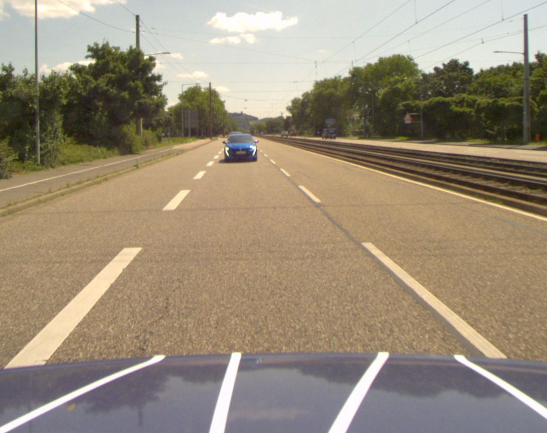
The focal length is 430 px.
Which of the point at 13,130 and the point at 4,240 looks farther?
the point at 13,130

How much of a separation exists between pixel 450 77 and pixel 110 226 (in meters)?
69.7

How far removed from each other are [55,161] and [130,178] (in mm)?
4429

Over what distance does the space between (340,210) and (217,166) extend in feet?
40.8

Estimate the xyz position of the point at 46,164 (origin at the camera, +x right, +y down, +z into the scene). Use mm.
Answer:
(-9496, -2104, 17203)

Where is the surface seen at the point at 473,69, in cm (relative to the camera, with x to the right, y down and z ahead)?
(3156, -2340, 6888)

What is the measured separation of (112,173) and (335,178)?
888 centimetres

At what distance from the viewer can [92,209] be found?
9.90 metres

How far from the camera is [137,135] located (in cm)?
3255

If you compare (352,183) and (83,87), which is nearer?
(352,183)

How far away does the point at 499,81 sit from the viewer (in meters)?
64.4

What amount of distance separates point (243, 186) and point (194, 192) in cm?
178

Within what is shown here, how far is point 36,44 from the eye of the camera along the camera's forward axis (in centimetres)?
1556

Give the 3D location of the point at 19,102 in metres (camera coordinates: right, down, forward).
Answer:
(-9.91, -4.37, 15.64)

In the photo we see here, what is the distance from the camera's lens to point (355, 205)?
9.68 meters

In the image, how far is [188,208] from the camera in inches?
376

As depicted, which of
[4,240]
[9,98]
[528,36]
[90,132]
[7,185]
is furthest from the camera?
[528,36]

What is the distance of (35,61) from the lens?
15.6 m

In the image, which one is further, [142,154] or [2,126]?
[142,154]

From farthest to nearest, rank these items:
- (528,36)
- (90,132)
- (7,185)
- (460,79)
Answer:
(460,79)
(528,36)
(90,132)
(7,185)

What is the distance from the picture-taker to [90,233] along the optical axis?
750 centimetres

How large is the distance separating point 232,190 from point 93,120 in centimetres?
1691

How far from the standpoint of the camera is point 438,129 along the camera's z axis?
59.8m
